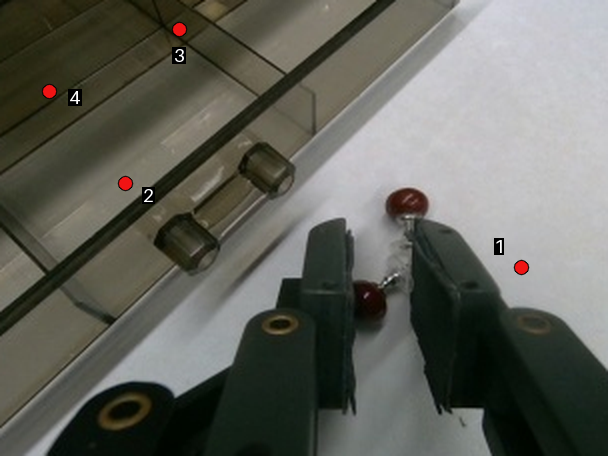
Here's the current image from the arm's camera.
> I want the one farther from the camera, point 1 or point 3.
point 3
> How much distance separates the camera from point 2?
~12.2 cm
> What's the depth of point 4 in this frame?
~13.1 cm
